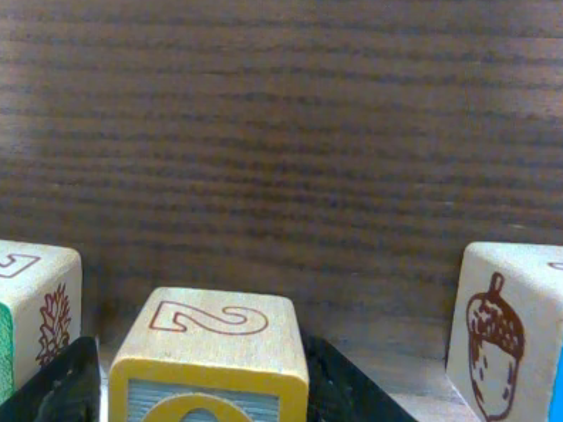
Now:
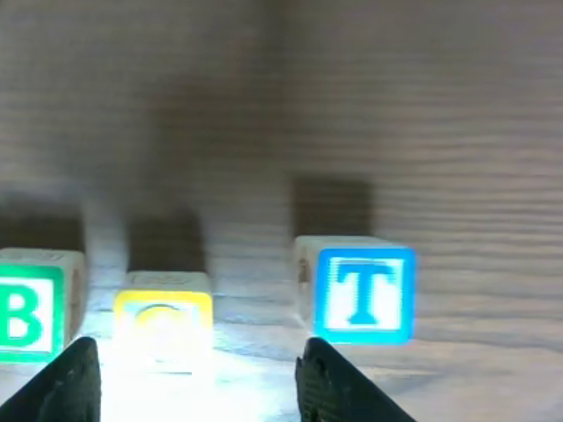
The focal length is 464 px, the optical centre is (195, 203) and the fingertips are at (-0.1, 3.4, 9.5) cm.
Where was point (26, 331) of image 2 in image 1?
out of view
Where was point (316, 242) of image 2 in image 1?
[541, 271]
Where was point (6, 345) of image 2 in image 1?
out of view
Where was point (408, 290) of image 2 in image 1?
out of view
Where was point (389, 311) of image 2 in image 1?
out of view
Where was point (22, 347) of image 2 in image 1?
out of view
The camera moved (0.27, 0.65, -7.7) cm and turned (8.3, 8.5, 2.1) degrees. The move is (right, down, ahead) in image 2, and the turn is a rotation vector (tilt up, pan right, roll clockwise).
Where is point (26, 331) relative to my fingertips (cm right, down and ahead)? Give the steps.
Same point in image 1: out of view, so can't triangulate
Depth by eye: about 13.7 cm
Right of the camera = (x - centre x) * depth / focal length = (26 - 195) * 13.7 / 464 = -5.0 cm
Down from the camera = (y - centre y) * depth / focal length = (331 - 203) * 13.7 / 464 = 3.8 cm
From the fingertips = (right, down, depth) - fingertips = (-5.0, 3.8, 13.7) - (-0.1, 3.4, 9.5) = (-4.9, 0.4, 4.2) cm
Between the fingers? no
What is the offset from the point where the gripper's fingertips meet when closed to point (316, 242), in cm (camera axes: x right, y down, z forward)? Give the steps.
Same point in image 1: (541, 271)
Lens distortion: small
Corrected for the turn = (541, 271) rotated by (-8.3, -8.5, -2.1) degrees = (455, 321)
Disparity in x = 455 - 316 = 139 px
Pixels from centre = 455 - 195 = 260 px
Depth = (focal length * move right - pixels from centre * move ahead) / disparity = (464 * 0.27 - 260 * (-7.7)) / 139 = (125.28 - (-2002)) / 139 = 2127.28 / 139 = 15.3 cm
Right of the camera = (x - centre x) * depth / focal length = (316 - 195) * 15.3 / 464 = 4.0 cm
Down from the camera = (y - centre y) * depth / focal length = (242 - 203) * 15.3 / 464 = 1.3 cm
From the fingertips = (right, down, depth) - fingertips = (4.0, 1.3, 15.3) - (-0.1, 3.4, 9.5) = (4.1, -2.1, 5.8) cm
Between the fingers? no
